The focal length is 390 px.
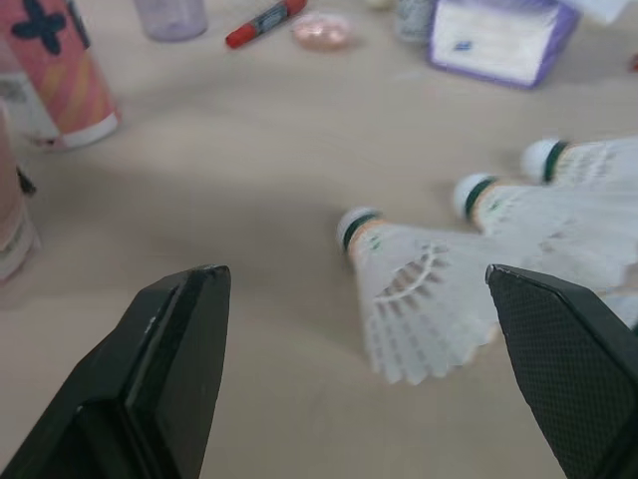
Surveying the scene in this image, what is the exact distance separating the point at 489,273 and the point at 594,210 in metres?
0.100

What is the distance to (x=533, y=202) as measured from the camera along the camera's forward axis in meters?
0.173

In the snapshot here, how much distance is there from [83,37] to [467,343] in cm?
29.2

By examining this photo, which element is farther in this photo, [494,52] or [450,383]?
[494,52]

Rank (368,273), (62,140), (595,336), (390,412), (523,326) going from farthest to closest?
(62,140)
(368,273)
(390,412)
(523,326)
(595,336)

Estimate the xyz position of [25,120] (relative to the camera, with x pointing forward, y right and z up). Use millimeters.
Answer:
(259, -200, 80)

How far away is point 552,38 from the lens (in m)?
0.292

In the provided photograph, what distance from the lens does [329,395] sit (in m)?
0.143

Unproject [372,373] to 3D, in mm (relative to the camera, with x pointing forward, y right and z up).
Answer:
(150, 19, -52)

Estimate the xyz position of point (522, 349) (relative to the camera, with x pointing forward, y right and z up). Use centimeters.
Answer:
(8.5, 4.4, -2.4)

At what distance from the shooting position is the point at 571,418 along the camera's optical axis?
0.224 ft

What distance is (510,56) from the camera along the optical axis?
0.973ft

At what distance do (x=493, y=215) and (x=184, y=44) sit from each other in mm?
374

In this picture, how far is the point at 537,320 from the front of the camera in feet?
0.260

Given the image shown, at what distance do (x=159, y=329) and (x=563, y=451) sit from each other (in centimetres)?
7.4

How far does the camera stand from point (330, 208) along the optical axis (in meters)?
0.217

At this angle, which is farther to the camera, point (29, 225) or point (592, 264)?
point (29, 225)

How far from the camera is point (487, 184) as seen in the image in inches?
7.50

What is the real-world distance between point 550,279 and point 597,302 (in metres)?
0.011

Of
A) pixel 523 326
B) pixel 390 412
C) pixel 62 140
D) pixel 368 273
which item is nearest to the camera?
pixel 523 326

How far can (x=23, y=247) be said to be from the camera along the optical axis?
19.8cm

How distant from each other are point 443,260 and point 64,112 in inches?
10.16

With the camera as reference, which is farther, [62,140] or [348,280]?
[62,140]
